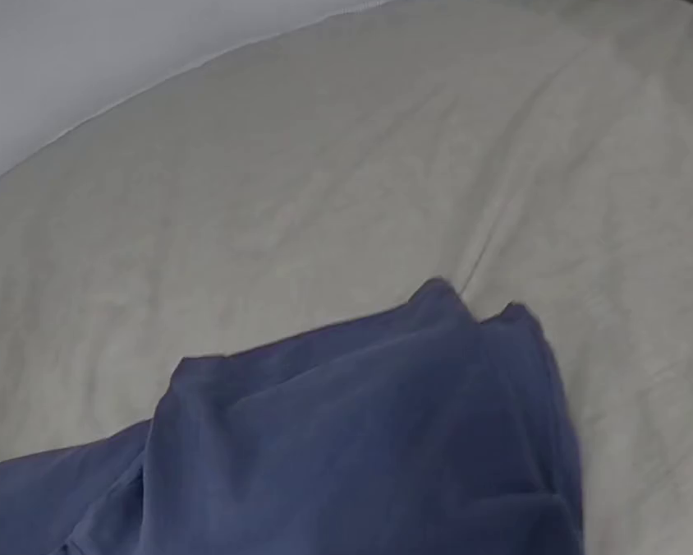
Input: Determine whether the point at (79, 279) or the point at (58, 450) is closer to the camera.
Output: The point at (58, 450) is the nearer one.
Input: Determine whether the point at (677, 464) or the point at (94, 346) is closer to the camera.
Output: The point at (677, 464) is the nearer one.
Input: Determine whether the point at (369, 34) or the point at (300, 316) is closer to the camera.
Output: The point at (300, 316) is the nearer one.
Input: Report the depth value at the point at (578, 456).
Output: Somewhere near 18.4cm.
